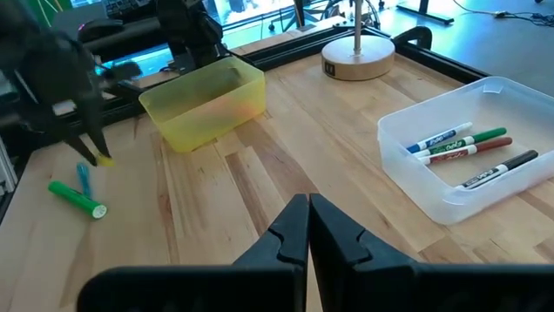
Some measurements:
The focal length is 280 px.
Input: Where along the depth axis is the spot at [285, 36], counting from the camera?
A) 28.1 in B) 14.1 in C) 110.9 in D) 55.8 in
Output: A)
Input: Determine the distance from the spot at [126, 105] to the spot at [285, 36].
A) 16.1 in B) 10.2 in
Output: A)
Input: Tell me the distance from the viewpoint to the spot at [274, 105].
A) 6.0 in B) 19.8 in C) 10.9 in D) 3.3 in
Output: B)
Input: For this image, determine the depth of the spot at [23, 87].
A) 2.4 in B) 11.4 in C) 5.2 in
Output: B)
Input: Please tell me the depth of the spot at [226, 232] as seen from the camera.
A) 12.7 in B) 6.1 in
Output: A)
